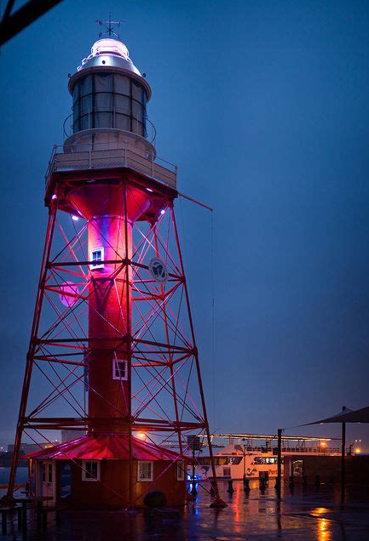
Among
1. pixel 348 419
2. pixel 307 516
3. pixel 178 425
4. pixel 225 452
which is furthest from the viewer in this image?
pixel 225 452

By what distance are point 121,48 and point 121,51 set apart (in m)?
0.35

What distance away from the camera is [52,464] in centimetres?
3292

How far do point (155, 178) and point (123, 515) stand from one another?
60.8 ft

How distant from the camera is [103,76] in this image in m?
38.3

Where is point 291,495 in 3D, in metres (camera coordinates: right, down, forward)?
(7.06, 14.95, 43.70)

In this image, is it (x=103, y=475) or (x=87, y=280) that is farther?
(x=87, y=280)

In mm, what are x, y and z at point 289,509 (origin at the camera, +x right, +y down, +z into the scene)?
(5271, 12019, 33137)

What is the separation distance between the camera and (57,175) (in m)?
36.5

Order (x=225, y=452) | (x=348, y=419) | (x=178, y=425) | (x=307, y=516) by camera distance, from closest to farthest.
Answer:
(x=307, y=516) < (x=178, y=425) < (x=348, y=419) < (x=225, y=452)

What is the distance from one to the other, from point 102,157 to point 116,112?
3.47 meters

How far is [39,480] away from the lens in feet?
109

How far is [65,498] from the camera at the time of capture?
33207 mm

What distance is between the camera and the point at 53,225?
36626 millimetres

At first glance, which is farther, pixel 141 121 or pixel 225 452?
pixel 225 452

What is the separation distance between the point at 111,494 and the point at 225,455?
43922mm

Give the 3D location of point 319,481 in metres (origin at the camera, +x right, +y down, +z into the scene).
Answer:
(11.42, 17.96, 55.89)

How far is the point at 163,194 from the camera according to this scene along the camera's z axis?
38.8 metres

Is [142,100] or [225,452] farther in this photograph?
[225,452]

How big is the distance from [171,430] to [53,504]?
6.97m

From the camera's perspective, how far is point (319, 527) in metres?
25.2

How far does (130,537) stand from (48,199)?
22.9 m

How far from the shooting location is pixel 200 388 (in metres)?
35.8
